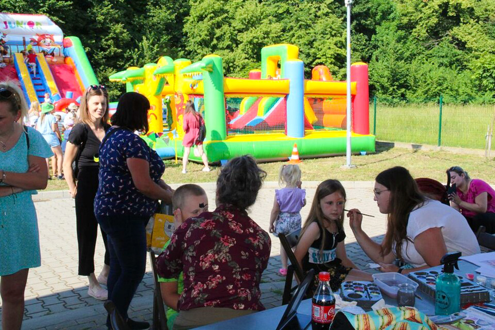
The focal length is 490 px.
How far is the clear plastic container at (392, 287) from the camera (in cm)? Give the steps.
Opposite edges: (374, 273), (415, 291)
Real size ≈ 23.0 cm
Size in the image = √((415 - 374)² + (291 - 273)²) = 45 px
Depth = focal length × real size / size in the image = 490 × 23.0 / 45 = 250.4 cm
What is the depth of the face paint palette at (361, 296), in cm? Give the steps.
Opposite edges: (339, 294), (382, 295)
Real size ≈ 20.2 cm
Size in the image = √((382 - 339)² + (295 - 294)²) = 43 px
Depth = focal length × real size / size in the image = 490 × 20.2 / 43 = 230.2 cm
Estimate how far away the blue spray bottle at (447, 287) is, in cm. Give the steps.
Opposite edges: (447, 253), (447, 315)
Real size ≈ 27.2 cm
Size in the image = 315 - 253 = 62 px
Depth = focal length × real size / size in the image = 490 × 27.2 / 62 = 215.0 cm
